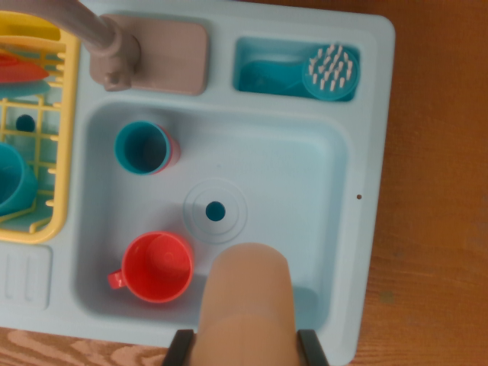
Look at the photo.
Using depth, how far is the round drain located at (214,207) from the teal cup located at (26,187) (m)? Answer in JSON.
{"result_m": 0.156}
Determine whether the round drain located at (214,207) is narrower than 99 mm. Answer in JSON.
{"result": true}
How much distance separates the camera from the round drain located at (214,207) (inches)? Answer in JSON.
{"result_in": 16.4}
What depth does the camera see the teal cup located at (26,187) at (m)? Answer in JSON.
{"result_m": 0.383}
